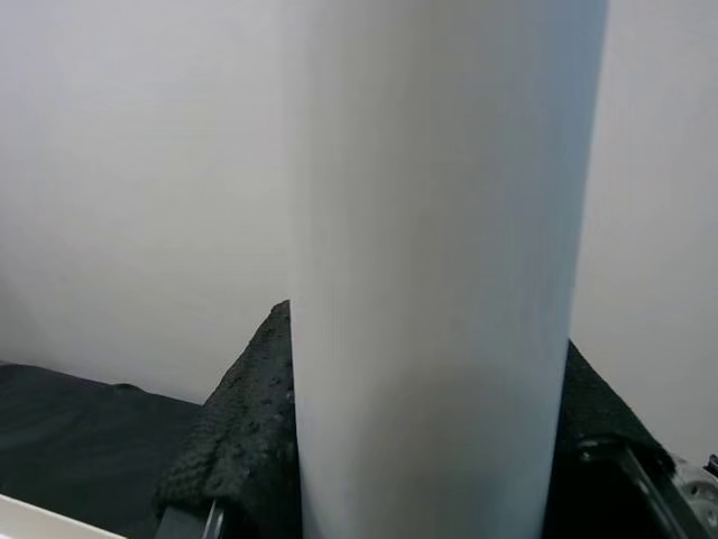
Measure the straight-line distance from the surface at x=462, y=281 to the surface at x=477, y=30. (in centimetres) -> approximately 2.8 cm
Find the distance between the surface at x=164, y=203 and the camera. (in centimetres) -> approximately 54.2 cm
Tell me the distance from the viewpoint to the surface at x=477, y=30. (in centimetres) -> approximately 5.0 cm
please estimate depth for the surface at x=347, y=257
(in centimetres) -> approximately 5.7 cm
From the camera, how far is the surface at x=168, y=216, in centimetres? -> approximately 54.5 cm
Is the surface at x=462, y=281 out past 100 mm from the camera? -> no
